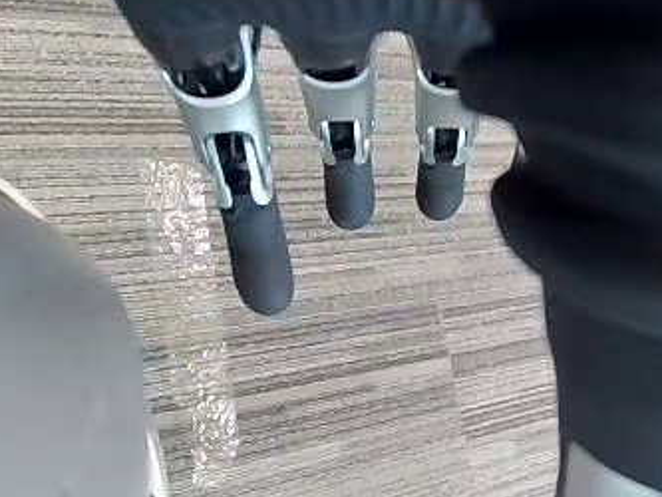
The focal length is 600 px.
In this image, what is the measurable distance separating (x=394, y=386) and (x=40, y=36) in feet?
1.446

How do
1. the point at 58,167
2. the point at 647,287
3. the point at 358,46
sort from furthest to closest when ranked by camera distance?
the point at 58,167
the point at 358,46
the point at 647,287

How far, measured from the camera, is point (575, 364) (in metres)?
0.073

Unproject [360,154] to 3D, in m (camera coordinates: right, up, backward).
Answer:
(0.009, 0.027, -0.174)

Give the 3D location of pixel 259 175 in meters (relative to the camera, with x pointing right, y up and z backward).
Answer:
(-0.017, 0.018, -0.157)

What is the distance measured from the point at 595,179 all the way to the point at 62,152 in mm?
550

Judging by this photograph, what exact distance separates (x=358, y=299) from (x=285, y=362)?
0.319 ft

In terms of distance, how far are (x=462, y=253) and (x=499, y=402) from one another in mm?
171

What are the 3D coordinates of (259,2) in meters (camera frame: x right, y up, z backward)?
(-0.010, 0.036, -0.095)

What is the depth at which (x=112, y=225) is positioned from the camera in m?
0.547

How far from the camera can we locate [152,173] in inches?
22.25

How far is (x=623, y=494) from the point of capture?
0.067 m

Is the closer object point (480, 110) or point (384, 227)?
point (480, 110)

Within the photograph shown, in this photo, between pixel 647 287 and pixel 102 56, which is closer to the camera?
pixel 647 287

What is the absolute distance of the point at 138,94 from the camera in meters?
0.575

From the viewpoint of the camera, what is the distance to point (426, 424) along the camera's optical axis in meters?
0.607

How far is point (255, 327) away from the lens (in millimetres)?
567

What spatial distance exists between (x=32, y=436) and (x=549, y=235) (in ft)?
0.298

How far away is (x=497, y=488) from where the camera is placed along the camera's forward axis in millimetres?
621

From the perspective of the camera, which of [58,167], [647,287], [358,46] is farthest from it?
[58,167]

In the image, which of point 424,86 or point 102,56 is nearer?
point 424,86

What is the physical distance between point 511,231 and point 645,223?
20mm

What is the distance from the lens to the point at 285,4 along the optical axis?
95mm
